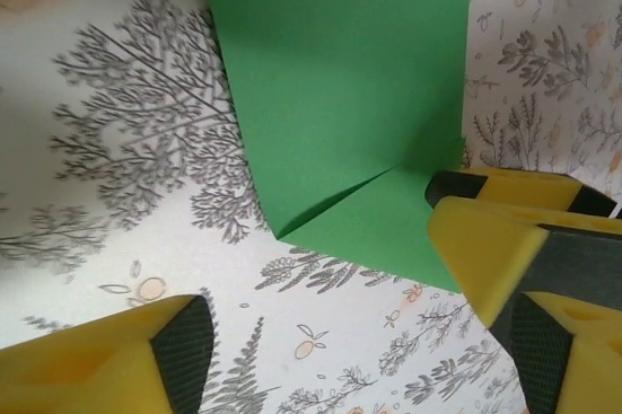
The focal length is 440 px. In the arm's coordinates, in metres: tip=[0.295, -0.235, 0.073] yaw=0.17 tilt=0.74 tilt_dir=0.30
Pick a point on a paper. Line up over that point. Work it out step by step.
Paper: pixel (338, 51)
Going straight down, the gripper lands at: (234, 218)
Offset right in the image ≈ 0.041 m
Offset up in the image ≈ 0.047 m
Image right, in the arm's axes = (cos(yaw), sin(yaw)) = (cos(0.17), sin(0.17)) = (0.986, 0.169)
Image up, in the arm's axes = (-sin(yaw), cos(yaw)) = (-0.169, 0.986)
Move = offset right × image right + offset up × image up = 0.041 × (0.986, 0.169) + 0.047 × (-0.169, 0.986) = (0.032, 0.053) m
Goal = tip + move = (0.295, -0.235) + (0.032, 0.053) = (0.327, -0.182) m
Distance to move = √(0.032² + 0.053²) = 0.062 m
Already lined up (within 0.02 m)? 0.062 ≥ 0.02, so no
